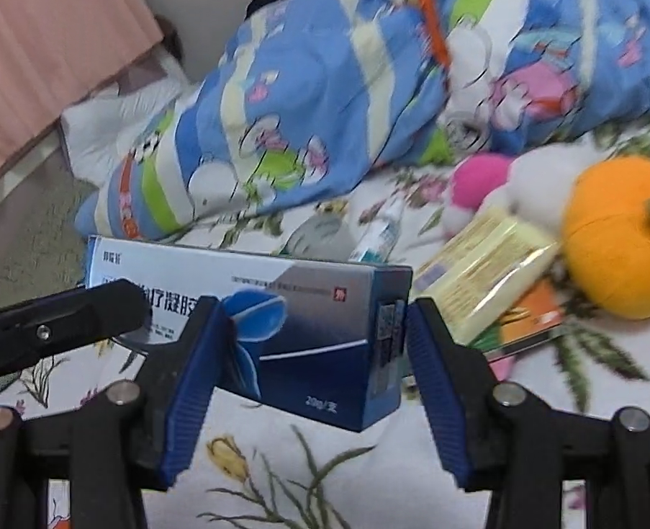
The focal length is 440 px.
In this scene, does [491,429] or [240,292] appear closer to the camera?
[491,429]

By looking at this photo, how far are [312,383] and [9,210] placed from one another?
1303mm

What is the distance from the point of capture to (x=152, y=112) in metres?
1.414

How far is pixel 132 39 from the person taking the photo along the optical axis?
1.329 meters

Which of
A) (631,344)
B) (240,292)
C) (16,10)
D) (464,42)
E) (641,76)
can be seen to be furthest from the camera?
(16,10)

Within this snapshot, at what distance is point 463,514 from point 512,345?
139 mm

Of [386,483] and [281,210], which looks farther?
[281,210]

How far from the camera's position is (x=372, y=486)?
32.9 centimetres

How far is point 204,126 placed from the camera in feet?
2.495

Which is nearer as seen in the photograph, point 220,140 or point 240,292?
point 240,292

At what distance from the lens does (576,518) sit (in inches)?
9.03

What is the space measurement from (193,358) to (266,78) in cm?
74.0

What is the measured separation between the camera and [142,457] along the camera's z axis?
69 millimetres

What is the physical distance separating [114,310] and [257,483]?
0.983ft

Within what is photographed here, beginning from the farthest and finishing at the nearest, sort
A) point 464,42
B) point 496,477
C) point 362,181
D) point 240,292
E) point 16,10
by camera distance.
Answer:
point 16,10 → point 362,181 → point 464,42 → point 240,292 → point 496,477

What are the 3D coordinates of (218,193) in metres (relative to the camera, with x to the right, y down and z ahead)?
(-0.193, -0.126, 0.775)

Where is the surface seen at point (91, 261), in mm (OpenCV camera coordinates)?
(-99, 2, 171)

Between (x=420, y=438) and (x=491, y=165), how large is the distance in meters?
0.279

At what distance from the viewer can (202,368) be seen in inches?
3.78

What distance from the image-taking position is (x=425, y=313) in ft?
0.358

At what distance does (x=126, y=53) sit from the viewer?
132.1 centimetres

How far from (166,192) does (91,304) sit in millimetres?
716

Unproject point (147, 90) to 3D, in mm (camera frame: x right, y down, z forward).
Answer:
(-658, -620, 1435)
